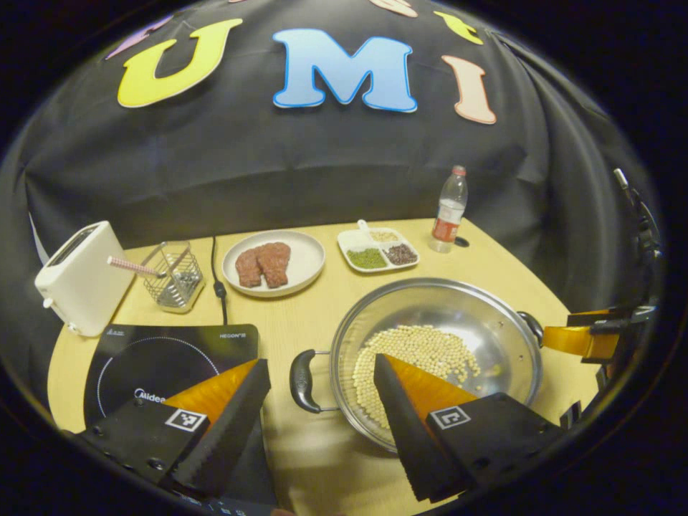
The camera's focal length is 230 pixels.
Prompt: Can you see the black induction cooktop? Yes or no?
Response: Yes

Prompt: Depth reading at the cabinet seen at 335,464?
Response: Can't see any cabinet

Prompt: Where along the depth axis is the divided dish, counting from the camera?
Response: Approx. 50 centimetres

